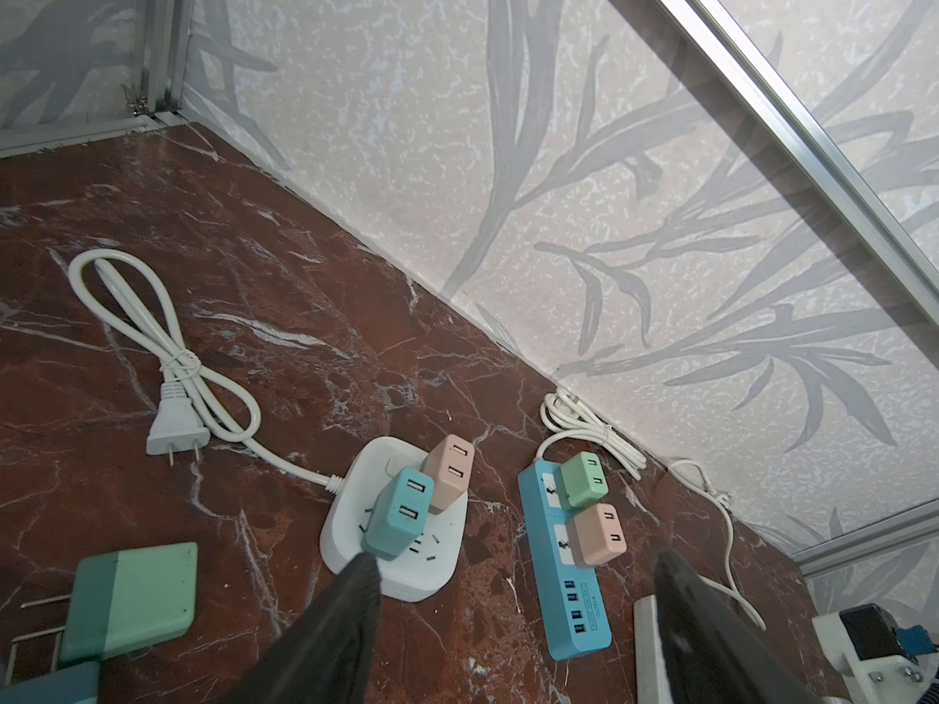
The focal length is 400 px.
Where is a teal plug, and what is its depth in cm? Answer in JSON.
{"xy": [584, 487], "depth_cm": 38.2}
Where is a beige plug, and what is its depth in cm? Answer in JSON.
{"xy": [446, 465], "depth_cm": 29.0}
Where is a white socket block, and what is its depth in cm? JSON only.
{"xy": [419, 570], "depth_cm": 28.1}
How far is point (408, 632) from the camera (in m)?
0.282
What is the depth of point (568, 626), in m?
0.328
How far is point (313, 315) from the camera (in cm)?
39.3
